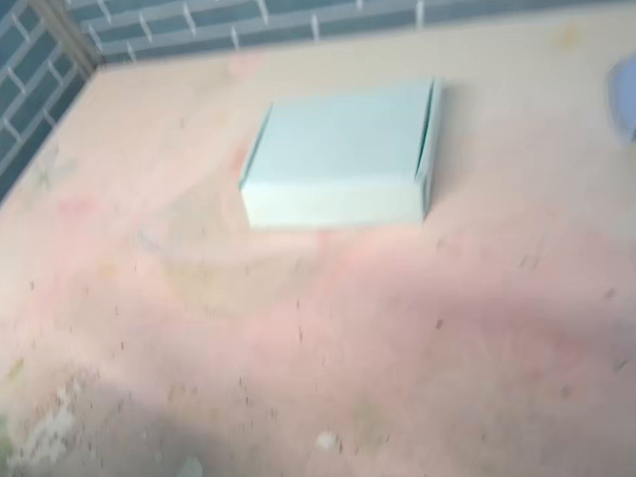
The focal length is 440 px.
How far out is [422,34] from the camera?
515 millimetres

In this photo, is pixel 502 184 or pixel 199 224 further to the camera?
pixel 199 224

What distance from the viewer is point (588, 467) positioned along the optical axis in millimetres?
266

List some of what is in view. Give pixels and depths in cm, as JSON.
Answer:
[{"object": "finished light blue box", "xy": [339, 155], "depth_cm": 38.4}]

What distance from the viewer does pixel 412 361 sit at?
318 millimetres

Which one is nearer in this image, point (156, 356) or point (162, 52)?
point (156, 356)

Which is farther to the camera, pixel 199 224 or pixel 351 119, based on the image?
pixel 199 224

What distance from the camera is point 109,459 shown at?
1.062 ft

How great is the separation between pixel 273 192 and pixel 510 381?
213mm

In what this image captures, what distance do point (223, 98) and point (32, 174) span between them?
0.32 m

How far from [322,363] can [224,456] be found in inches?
3.72

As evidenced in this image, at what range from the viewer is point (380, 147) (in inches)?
14.81

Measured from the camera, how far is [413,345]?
12.74 inches

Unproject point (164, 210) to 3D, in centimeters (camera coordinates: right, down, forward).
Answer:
(-17.0, -2.9, 47.4)

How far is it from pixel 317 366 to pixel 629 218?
219 mm

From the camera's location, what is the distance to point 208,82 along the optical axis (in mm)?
595

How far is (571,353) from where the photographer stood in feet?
0.99

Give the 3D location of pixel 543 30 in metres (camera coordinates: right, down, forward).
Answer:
(0.191, -0.172, 0.467)
